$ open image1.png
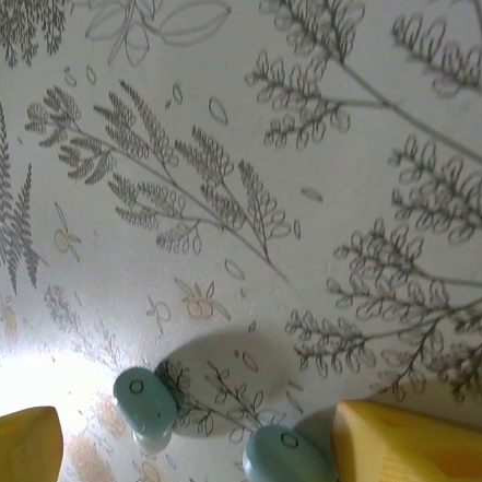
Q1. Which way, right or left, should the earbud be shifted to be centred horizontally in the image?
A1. right

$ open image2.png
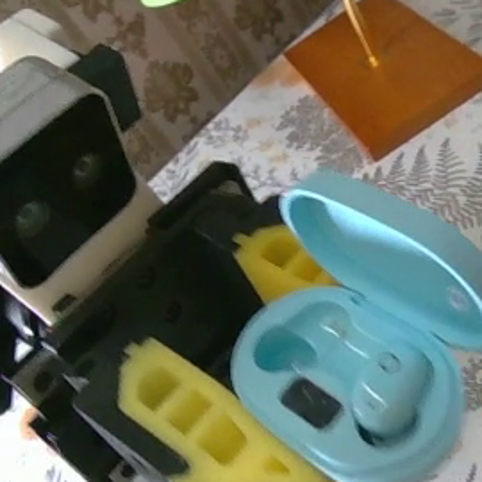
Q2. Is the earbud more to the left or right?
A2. right

